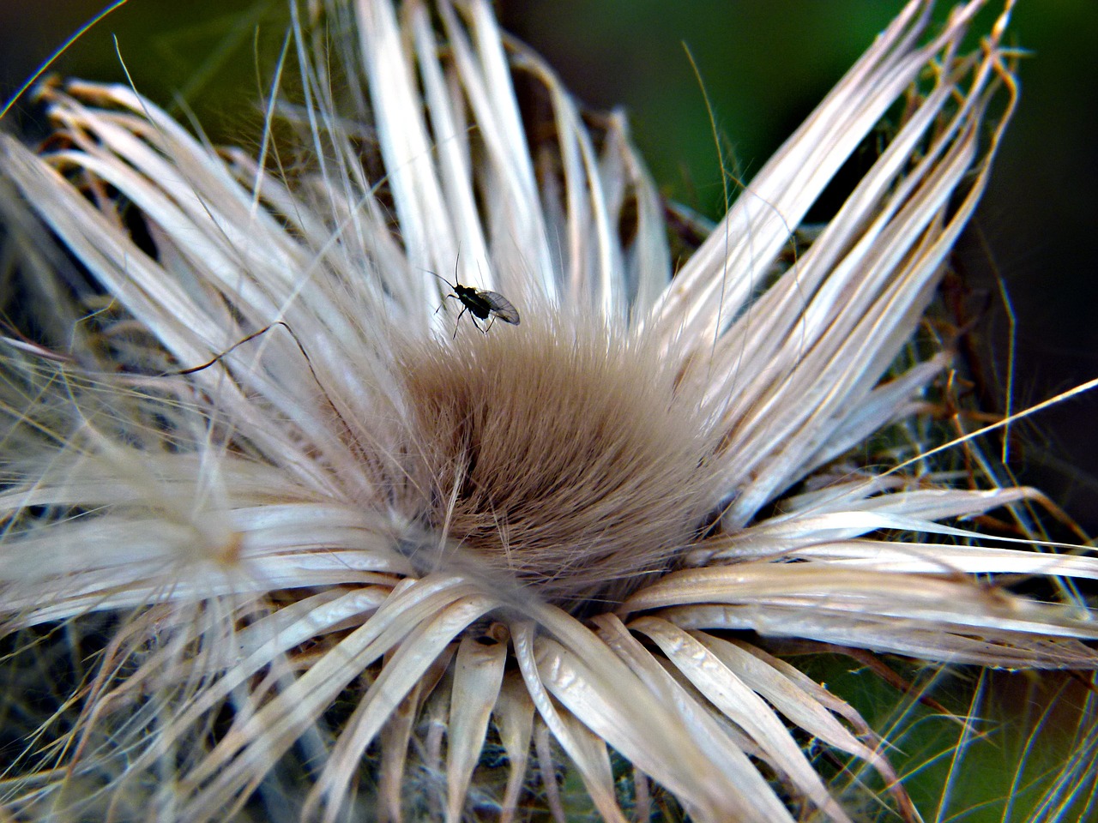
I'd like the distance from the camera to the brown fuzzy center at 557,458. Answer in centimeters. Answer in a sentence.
The estimated depth of the brown fuzzy center at 557,458 from the camera is 4.6 centimeters.
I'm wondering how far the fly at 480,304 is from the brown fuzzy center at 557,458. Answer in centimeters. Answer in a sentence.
The 3D distance between the brown fuzzy center at 557,458 and the fly at 480,304 comes to 0.8 centimeters.
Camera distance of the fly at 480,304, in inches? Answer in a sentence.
The fly at 480,304 appears at a camera distance of 1.9 inches.
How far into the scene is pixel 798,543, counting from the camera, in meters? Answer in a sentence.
From the lens, pixel 798,543 is about 0.045 meters away.
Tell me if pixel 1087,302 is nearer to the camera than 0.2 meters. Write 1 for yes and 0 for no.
1
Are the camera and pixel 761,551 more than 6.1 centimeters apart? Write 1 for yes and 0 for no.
0
